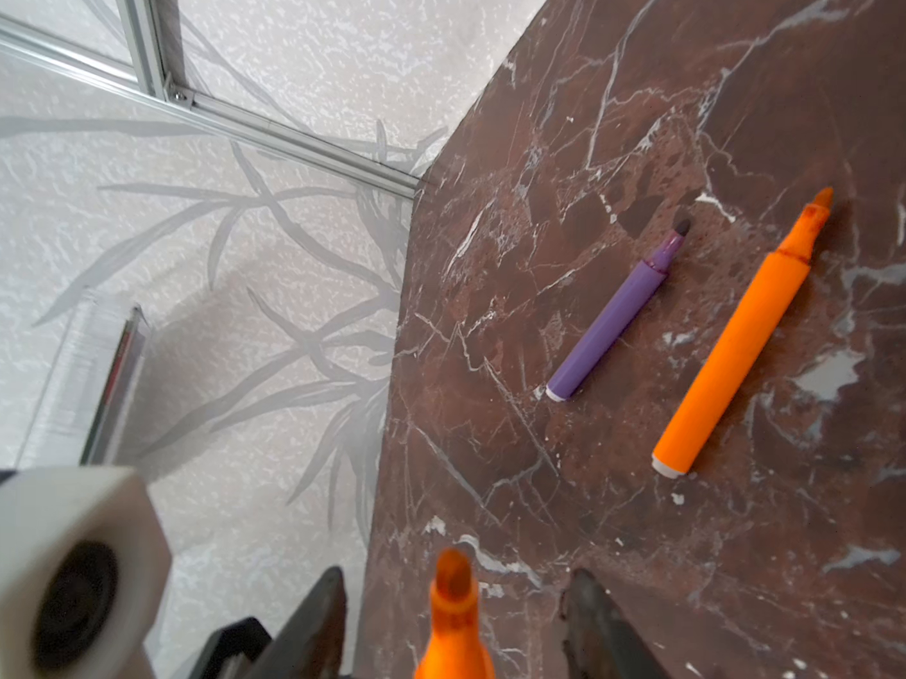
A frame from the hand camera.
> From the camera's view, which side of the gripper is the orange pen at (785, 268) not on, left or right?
left
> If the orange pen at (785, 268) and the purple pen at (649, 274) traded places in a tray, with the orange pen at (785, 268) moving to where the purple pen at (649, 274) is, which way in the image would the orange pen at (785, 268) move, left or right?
left
